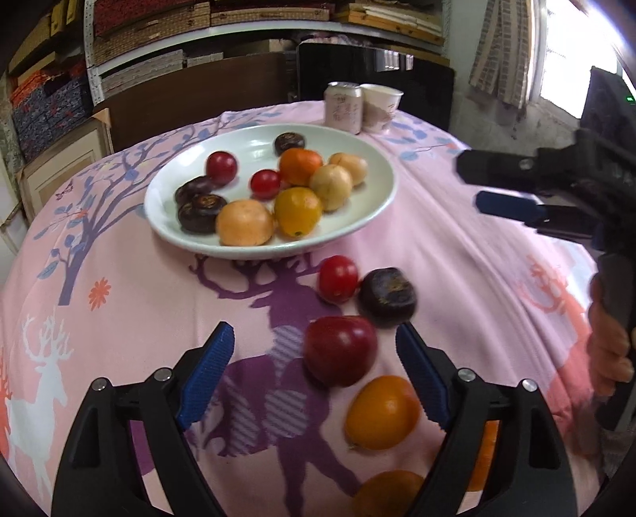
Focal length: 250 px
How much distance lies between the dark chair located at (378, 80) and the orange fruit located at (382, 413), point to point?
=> Around 105.4 inches, point to point.
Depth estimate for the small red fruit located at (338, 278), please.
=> Around 6.0 inches.
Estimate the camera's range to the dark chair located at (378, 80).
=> Around 74.4 inches.
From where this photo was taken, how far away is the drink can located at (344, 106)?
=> Around 13.1 inches.
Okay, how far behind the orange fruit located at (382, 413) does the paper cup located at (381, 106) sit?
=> The paper cup located at (381, 106) is 9.8 inches farther back.
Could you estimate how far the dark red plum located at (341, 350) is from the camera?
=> 4.4 inches or so.
